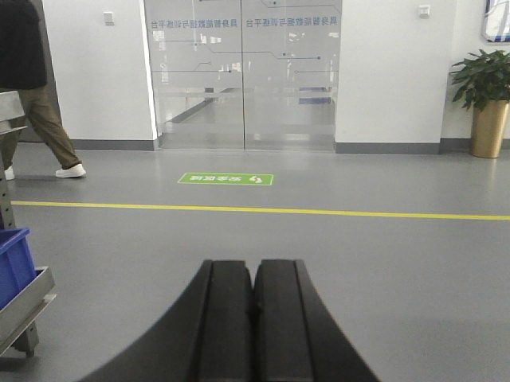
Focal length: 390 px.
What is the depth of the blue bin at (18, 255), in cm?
111.6
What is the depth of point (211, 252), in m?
2.027
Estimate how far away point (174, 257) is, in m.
1.994
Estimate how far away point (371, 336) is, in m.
1.425
